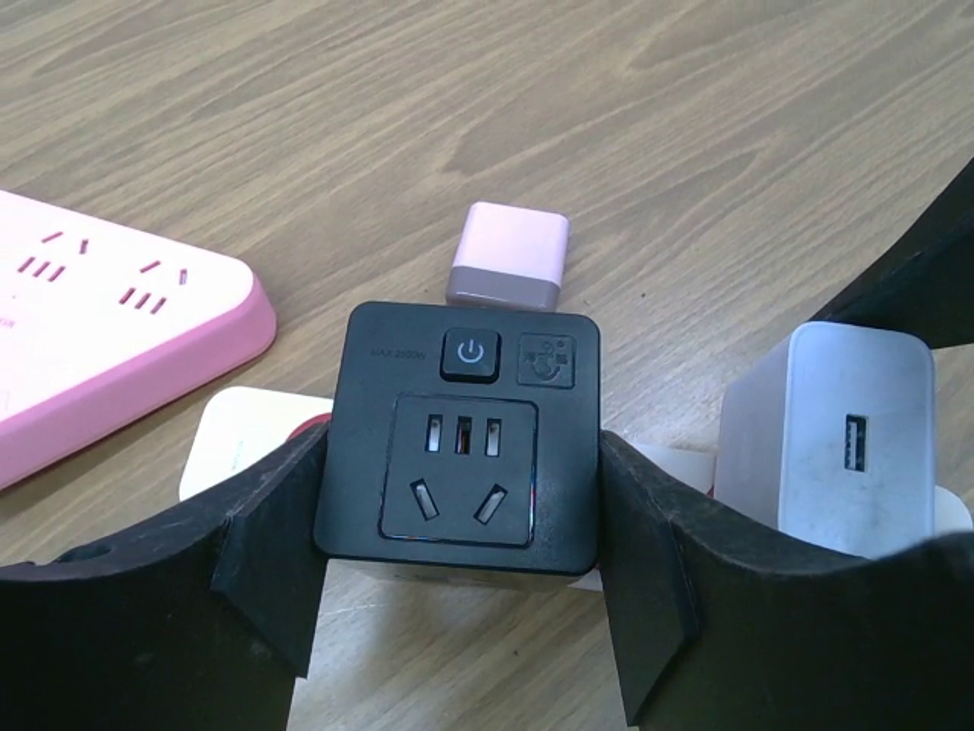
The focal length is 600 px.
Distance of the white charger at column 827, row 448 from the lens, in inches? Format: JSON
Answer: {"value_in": 5.1}
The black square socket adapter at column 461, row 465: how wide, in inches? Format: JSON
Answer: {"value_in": 2.2}
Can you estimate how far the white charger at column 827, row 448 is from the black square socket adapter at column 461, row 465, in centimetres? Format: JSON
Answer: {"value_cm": 8.0}
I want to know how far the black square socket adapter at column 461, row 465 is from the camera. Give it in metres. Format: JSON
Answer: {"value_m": 0.125}
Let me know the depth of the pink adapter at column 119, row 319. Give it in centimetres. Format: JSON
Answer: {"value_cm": 20.3}
